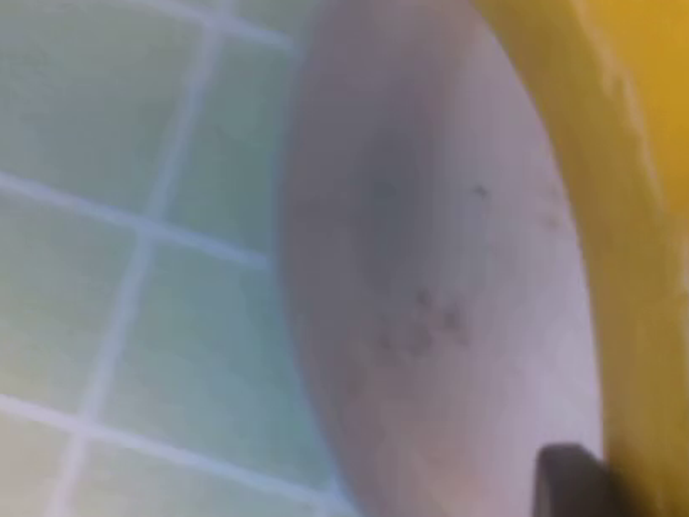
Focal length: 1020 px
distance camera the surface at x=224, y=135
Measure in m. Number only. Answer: 0.200
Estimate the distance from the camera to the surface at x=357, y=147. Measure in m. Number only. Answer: 0.186
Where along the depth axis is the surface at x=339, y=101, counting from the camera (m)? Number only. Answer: 0.186
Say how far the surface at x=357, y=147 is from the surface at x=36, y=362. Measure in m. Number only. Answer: 0.077
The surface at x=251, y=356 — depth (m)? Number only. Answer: 0.197
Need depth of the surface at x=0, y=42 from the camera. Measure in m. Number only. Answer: 0.204
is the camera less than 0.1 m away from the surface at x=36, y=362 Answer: No
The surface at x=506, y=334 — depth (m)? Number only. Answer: 0.181
